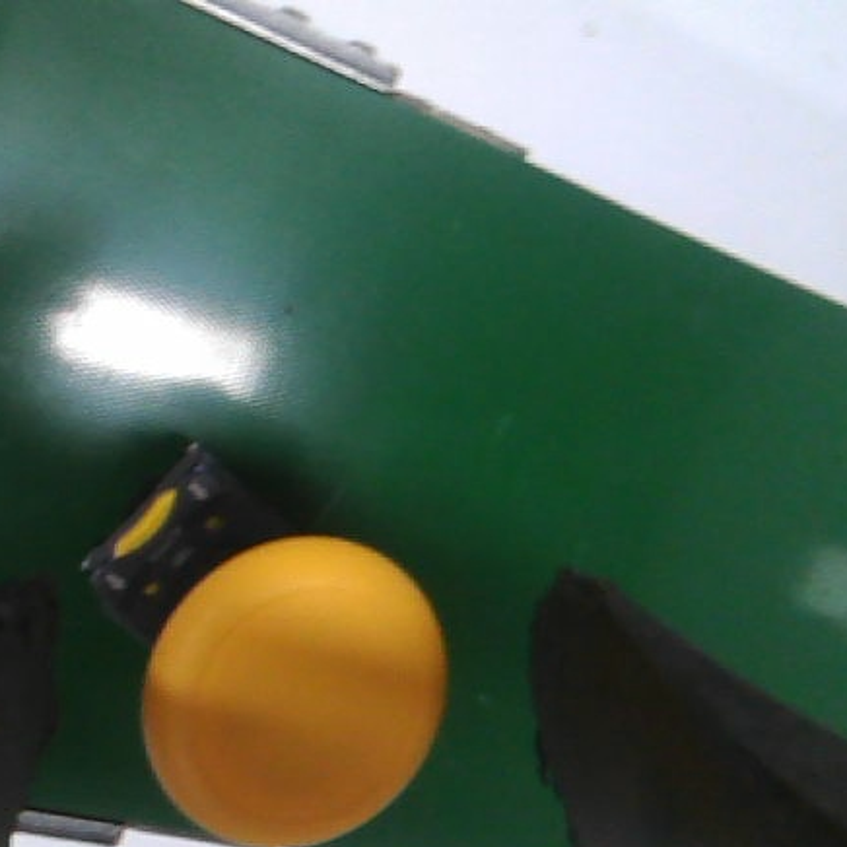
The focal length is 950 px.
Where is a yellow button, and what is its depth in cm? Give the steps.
Pixel: (296, 669)
Edge pixels: (294, 539), (294, 844)
Size in pixels = 844 - 539 = 305 px
Real size ≈ 4.1 cm
Distance from the camera = focal length · real size / size in pixels = 950 · 4.1 / 305 = 12.8 cm
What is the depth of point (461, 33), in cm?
25.8
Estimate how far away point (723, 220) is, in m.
0.29
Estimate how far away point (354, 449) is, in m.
0.20
